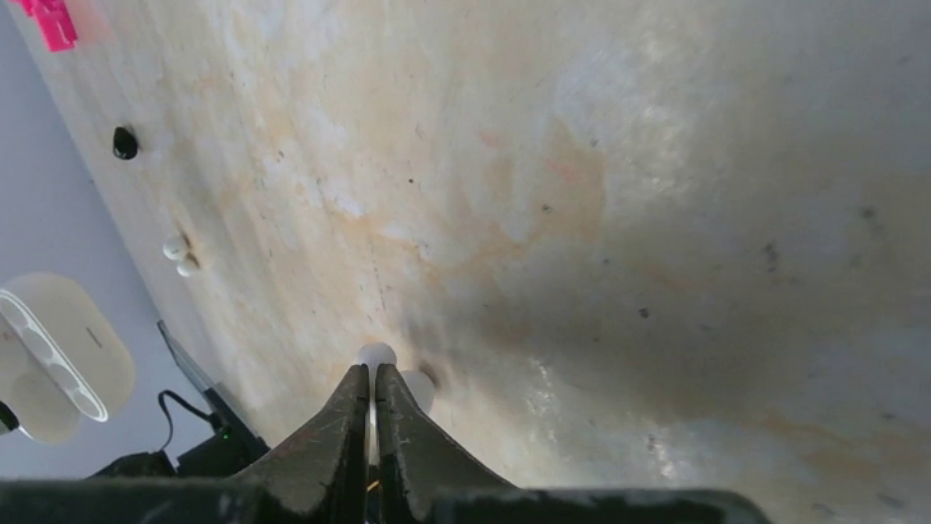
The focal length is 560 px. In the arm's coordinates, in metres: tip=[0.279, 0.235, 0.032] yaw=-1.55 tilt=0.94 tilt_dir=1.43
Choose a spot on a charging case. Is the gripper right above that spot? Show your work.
Charging case: at (39, 349)
Spot straight below the gripper: (428, 343)
Offset right in the image ≈ -0.120 m
Offset up in the image ≈ -0.048 m
Image right, in the arm's axes = (cos(yaw), sin(yaw)) = (cos(-1.55), sin(-1.55)) = (0.021, -1.000)
Image up, in the arm's axes = (-sin(yaw), cos(yaw)) = (1.000, 0.021)
Move = offset right * image right + offset up * image up = -0.120 * (0.021, -1.000) + (-0.048) * (1.000, 0.021) = (-0.051, 0.119) m
Target = tip + move = (0.279, 0.235) + (-0.051, 0.119) = (0.228, 0.354) m
Distance to move = sqrt((-0.051)^2 + 0.119^2) = 0.129 m
Lined up (within 0.02 m)? 0.129 >= 0.02, so no
